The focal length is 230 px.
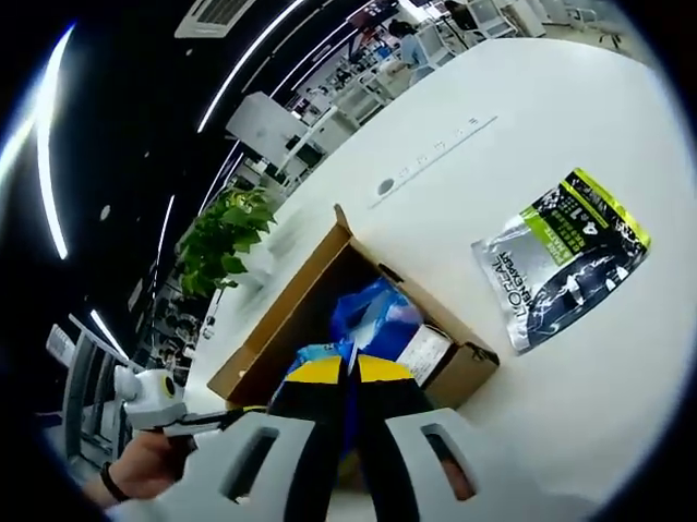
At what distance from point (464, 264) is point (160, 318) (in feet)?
21.064

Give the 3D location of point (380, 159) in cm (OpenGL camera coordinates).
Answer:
(7.5, 23.9, -50.3)

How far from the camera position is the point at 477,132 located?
0.289 m

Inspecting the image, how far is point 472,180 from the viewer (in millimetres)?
256

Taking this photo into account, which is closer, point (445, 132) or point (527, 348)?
point (527, 348)

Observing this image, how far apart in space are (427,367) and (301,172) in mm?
4673

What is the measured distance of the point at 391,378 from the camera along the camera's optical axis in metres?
0.088

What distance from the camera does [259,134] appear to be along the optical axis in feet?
15.338

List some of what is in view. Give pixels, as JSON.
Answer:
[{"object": "pack", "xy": [350, 353]}, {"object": "silver pouch", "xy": [561, 255]}]

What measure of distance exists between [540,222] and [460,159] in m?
0.177

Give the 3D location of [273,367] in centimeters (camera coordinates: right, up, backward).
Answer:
(-9.3, -13.3, -25.4)

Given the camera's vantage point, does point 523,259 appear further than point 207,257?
No

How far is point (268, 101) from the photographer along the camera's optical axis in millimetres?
4358

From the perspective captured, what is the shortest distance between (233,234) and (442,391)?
0.594 meters

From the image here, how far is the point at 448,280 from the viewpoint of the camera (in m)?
0.219

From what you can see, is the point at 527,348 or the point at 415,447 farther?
the point at 527,348

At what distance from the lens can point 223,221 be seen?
54.4cm

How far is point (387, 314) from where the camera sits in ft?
0.576
